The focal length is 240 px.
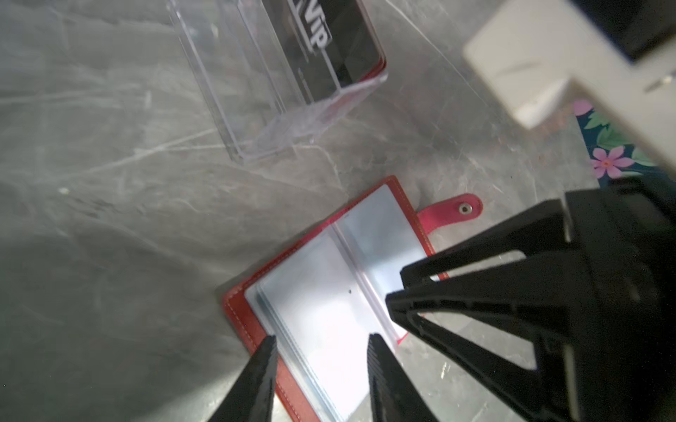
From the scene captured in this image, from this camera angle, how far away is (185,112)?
144 millimetres

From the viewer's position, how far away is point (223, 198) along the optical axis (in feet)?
0.47

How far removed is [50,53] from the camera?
0.396 feet

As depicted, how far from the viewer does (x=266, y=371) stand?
7.6cm

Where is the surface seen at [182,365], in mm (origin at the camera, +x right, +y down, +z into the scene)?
(-74, 74, 122)

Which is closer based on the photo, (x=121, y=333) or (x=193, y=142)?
(x=121, y=333)

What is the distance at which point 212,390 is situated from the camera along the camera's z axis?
12.6 centimetres

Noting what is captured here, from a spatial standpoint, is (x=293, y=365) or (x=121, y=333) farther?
(x=293, y=365)

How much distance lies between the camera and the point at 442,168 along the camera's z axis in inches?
9.53

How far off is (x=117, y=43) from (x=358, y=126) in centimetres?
16.3

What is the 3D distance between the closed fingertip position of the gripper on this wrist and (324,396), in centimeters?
8.2

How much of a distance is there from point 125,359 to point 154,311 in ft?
0.07

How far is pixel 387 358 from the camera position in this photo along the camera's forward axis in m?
0.08

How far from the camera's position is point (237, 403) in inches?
2.43

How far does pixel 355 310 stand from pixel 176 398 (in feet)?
0.37

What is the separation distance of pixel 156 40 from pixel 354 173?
151mm

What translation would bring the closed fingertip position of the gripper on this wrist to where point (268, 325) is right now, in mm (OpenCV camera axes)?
(-34, 13, 49)

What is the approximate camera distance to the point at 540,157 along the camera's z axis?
1.146ft

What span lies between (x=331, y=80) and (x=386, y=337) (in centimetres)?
17.2

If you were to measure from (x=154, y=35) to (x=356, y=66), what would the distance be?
0.12 meters

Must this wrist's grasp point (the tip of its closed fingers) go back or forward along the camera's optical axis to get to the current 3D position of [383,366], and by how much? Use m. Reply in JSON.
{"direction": "back", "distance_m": 0.021}

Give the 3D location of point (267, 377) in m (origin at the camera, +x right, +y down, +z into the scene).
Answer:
(-0.019, 0.049, 0.076)

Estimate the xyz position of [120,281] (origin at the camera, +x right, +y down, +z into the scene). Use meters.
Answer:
(-0.102, 0.032, 0.117)

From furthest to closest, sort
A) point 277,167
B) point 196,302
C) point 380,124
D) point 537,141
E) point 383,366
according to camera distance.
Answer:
point 537,141 > point 380,124 > point 277,167 > point 196,302 > point 383,366

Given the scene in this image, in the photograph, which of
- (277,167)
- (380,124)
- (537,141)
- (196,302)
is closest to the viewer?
(196,302)

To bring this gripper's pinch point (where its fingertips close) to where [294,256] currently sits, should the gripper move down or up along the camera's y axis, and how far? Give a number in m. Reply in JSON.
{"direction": "up", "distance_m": 0.024}

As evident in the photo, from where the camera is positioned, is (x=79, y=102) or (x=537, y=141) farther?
(x=537, y=141)
